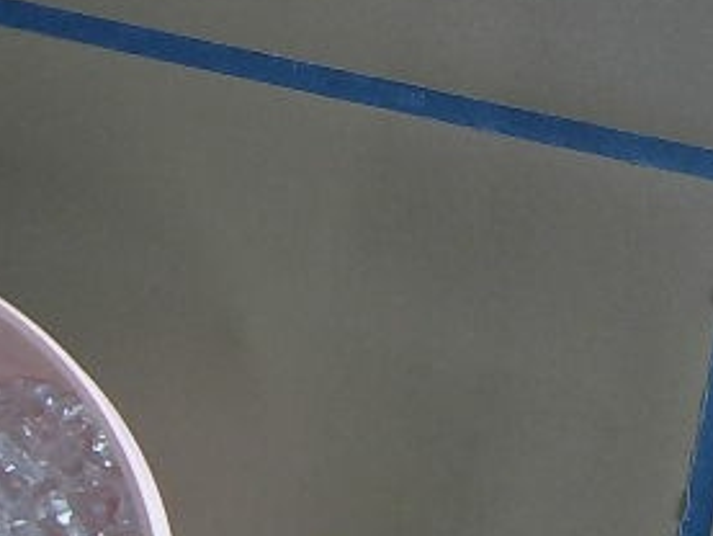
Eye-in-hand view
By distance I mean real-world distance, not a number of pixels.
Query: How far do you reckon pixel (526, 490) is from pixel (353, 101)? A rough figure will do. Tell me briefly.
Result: Best guess: 14 cm.
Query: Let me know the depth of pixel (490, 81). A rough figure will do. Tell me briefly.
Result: About 40 cm.
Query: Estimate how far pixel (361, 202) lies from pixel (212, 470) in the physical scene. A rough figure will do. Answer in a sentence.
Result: It's about 10 cm.
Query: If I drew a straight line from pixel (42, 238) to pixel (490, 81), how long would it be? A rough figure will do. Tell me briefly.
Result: About 16 cm.
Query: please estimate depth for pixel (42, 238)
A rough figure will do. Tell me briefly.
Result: 41 cm, roughly.
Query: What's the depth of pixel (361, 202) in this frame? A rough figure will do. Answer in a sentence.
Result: The depth is 40 cm.
